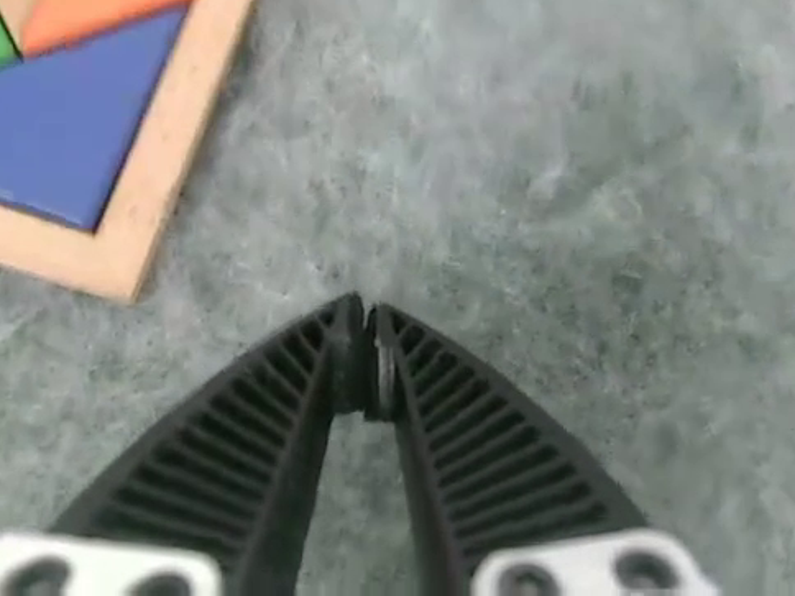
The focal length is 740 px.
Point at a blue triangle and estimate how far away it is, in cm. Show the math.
Position in the image: (33, 135)
Edges: (25, 60), (83, 227)
Size in pixels = sqrt((83 - 25)**2 + (227 - 60)**2) = 177 px
True size ~ 3.4 cm
Distance from the camera = focal length * true size / size in pixels = 740 * 3.4 / 177 = 14.2 cm
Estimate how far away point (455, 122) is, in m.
0.17
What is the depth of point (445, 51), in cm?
17.0
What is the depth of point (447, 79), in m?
0.17
